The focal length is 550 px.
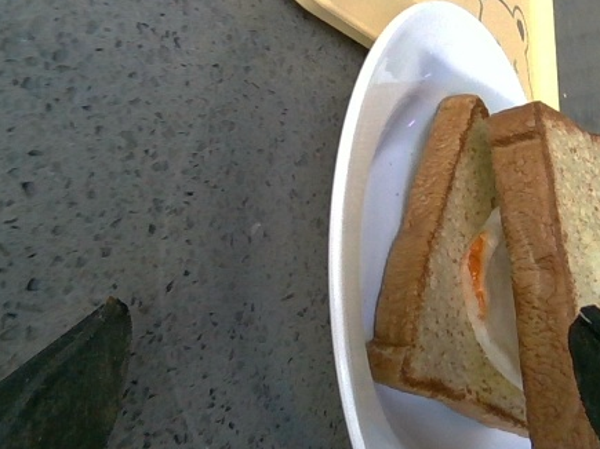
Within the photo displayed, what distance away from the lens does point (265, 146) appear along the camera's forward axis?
158mm

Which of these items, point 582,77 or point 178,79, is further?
point 582,77

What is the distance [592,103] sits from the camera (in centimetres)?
51.8

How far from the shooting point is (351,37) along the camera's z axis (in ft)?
0.649

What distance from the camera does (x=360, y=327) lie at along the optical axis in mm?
148

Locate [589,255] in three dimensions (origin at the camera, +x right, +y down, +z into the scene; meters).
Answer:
(0.096, 0.010, 0.182)

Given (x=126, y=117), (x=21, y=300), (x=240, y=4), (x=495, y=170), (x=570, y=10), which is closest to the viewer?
(x=21, y=300)

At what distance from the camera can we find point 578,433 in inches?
6.38

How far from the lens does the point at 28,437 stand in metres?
0.070

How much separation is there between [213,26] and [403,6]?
0.112 m

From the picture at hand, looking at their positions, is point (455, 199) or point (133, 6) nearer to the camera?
point (133, 6)

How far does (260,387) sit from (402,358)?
2.05 inches

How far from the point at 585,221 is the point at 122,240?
0.496 ft

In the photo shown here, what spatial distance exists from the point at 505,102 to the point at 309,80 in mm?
111

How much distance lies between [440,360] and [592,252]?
0.062 meters

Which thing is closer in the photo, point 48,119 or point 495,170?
point 48,119

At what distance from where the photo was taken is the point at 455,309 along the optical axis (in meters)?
0.199

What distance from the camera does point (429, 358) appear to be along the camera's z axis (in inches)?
7.31

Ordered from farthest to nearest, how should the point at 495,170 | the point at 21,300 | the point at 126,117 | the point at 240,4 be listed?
the point at 495,170 → the point at 240,4 → the point at 126,117 → the point at 21,300

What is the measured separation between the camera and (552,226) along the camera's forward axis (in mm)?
171

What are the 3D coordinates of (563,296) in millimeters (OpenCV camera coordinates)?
(80, 22, 168)

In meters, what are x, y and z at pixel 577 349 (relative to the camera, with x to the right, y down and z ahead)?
(0.051, 0.023, 0.101)

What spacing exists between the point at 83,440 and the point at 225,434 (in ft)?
0.185
